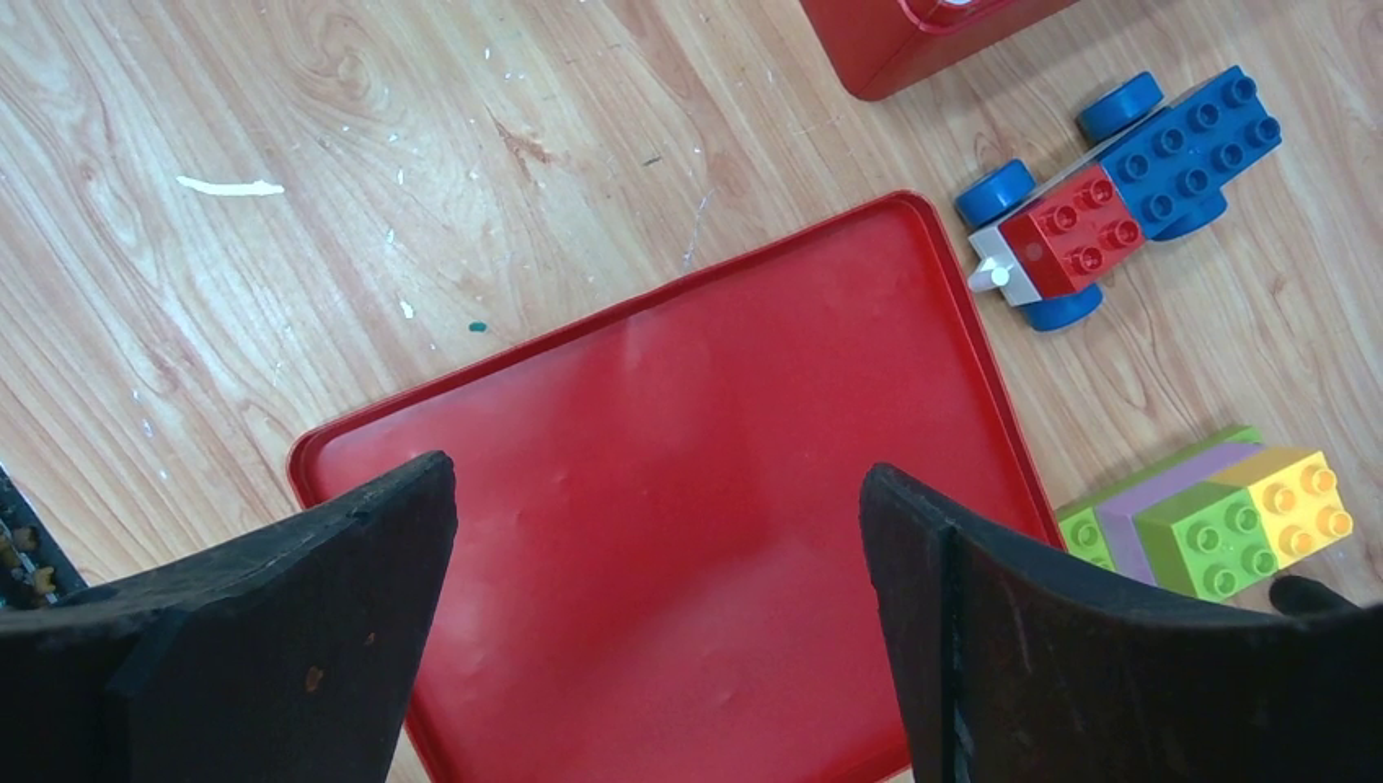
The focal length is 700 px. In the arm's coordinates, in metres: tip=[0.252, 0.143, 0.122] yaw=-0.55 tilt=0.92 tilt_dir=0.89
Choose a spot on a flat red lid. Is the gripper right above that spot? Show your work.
Flat red lid: at (685, 491)
Going straight down, the gripper lands at: (621, 446)
Offset right in the picture: about 0.023 m
Offset up in the picture: about -0.017 m
Picture right, in the arm's axes = (cos(yaw), sin(yaw)) = (cos(-0.55), sin(-0.55)) = (0.853, -0.523)
Picture up, in the arm's axes = (-sin(yaw), cos(yaw)) = (0.523, 0.853)
Move = offset right * picture right + offset up * picture up = 0.023 * (0.853, -0.523) + (-0.017) * (0.523, 0.853) = (0.011, -0.027) m
Goal = tip + move = (0.252, 0.143) + (0.011, -0.027) = (0.263, 0.116) m
Length of the move = sqrt(0.011^2 + (-0.027)^2) = 0.029 m
Lined up (within 0.02 m)? 0.029 >= 0.02, so no
